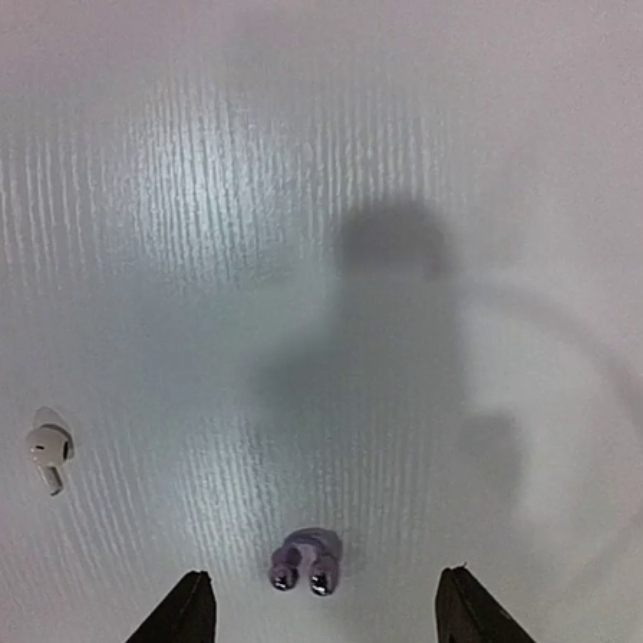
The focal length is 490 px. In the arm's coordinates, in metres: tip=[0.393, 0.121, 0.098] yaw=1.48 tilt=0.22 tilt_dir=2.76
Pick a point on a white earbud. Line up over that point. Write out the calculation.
White earbud: pixel (48, 455)
Spot straight below the gripper: (307, 429)
Error right in the picture: about -0.108 m
Error up in the picture: about -0.010 m
Picture right, in the arm's axes = (cos(yaw), sin(yaw)) = (cos(1.48), sin(1.48)) = (0.091, 0.996)
Picture up, in the arm's axes = (-sin(yaw), cos(yaw)) = (-0.996, 0.091)
Move = error right * picture right + error up * picture up = -0.108 * (0.091, 0.996) + (-0.010) * (-0.996, 0.091) = (0.000, -0.108) m
New position = tip + move = (0.393, 0.121) + (0.000, -0.108) = (0.393, 0.013) m
Length of the move = sqrt(0.000^2 + (-0.108)^2) = 0.108 m
Lined up before moving (within 0.02 m)? 0.108 >= 0.02, so no
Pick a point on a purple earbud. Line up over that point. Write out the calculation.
Purple earbud: pixel (322, 564)
Spot straight below the gripper: (307, 429)
Error right in the picture: about 0.005 m
Error up in the picture: about -0.061 m
Picture right, in the arm's axes = (cos(yaw), sin(yaw)) = (cos(1.48), sin(1.48)) = (0.091, 0.996)
Picture up, in the arm's axes = (-sin(yaw), cos(yaw)) = (-0.996, 0.091)
Move = error right * picture right + error up * picture up = 0.005 * (0.091, 0.996) + (-0.061) * (-0.996, 0.091) = (0.061, -0.001) m
New position = tip + move = (0.393, 0.121) + (0.061, -0.001) = (0.454, 0.120) m
Length of the move = sqrt(0.061^2 + (-0.001)^2) = 0.061 m
Lined up before moving (within 0.02 m)? 0.061 >= 0.02, so no
